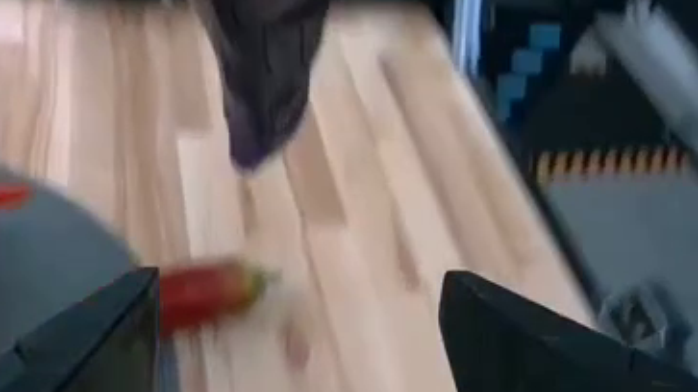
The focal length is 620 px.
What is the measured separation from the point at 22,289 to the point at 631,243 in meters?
1.81

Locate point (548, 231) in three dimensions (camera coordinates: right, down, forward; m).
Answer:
(0.170, 0.031, 0.570)

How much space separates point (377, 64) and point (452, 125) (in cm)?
10.1

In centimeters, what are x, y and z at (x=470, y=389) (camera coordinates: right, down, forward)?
(1.8, 3.0, 10.0)

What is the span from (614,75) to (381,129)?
206.2 cm

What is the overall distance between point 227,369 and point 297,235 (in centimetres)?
12.4

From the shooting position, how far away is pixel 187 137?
1.679ft

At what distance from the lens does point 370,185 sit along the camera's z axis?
53.9cm

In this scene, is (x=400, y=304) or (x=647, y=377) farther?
(x=400, y=304)

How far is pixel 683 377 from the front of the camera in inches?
2.95

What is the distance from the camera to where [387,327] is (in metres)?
0.46

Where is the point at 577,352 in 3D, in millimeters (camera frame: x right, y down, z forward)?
(27, 19, 80)

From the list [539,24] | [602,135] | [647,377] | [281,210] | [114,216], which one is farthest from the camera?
[602,135]

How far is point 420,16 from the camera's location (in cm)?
72.7

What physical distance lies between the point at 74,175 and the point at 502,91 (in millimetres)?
605

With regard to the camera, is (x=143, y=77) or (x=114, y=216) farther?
(x=143, y=77)

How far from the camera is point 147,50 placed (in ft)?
1.84

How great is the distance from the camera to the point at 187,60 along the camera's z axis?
56.9 centimetres

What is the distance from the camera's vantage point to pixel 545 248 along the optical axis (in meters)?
0.56

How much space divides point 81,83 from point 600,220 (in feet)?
5.55

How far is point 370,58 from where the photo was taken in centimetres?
65.1

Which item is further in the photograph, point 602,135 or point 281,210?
point 602,135

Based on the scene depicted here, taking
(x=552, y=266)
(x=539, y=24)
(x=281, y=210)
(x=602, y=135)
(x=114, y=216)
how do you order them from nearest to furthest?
1. (x=114, y=216)
2. (x=281, y=210)
3. (x=552, y=266)
4. (x=539, y=24)
5. (x=602, y=135)
